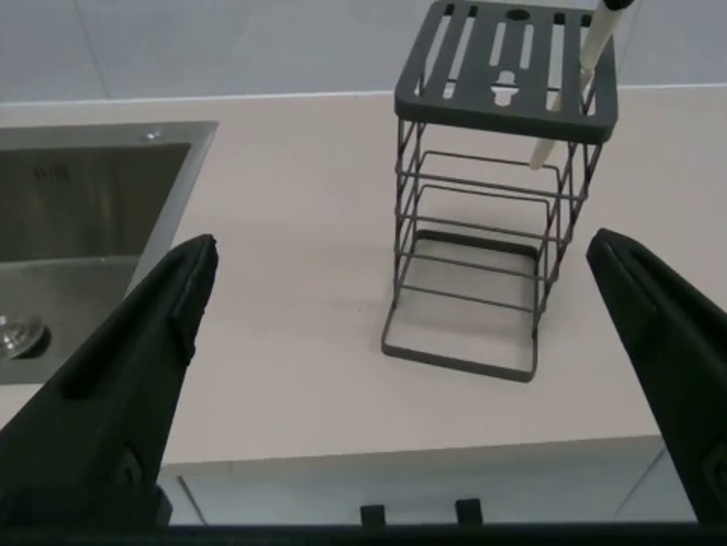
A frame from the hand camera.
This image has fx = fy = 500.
Is the distance from the camera to pixel (212, 53) smaller than the distance from the camera to pixel (244, 205)? Answer: No
Which one is farther, camera-wise: pixel (674, 346) or pixel (252, 417)? Tell me briefly. Answer: pixel (252, 417)
Find the distance between pixel (674, 346) and pixel (320, 254). Tell me briefly. Answer: About 37.5 cm, straight-line.
